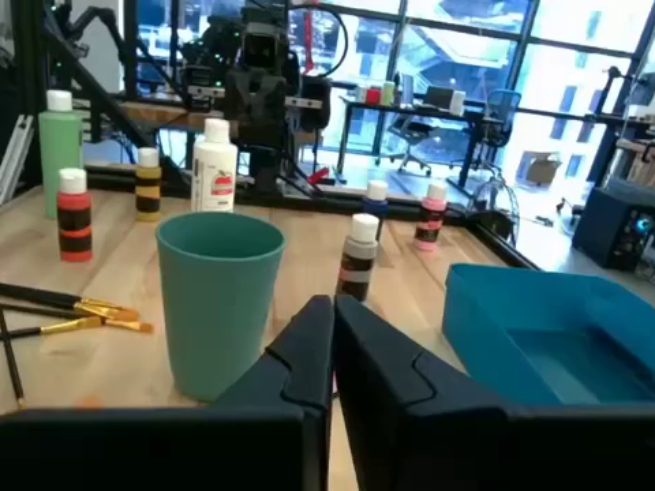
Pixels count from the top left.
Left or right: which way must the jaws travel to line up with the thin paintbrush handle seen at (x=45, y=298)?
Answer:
left
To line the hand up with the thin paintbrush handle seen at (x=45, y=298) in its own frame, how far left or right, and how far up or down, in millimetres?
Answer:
left by 243 millimetres / down by 134 millimetres
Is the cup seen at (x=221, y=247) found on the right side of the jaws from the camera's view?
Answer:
no
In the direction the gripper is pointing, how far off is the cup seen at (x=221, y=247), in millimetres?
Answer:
205 millimetres
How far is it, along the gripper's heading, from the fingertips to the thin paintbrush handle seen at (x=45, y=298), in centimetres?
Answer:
26.6 centimetres
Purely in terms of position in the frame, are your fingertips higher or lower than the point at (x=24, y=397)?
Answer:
higher
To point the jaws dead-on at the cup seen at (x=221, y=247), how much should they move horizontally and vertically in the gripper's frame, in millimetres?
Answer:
left by 66 millimetres / down by 60 millimetres
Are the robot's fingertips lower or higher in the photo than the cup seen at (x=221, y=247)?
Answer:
lower
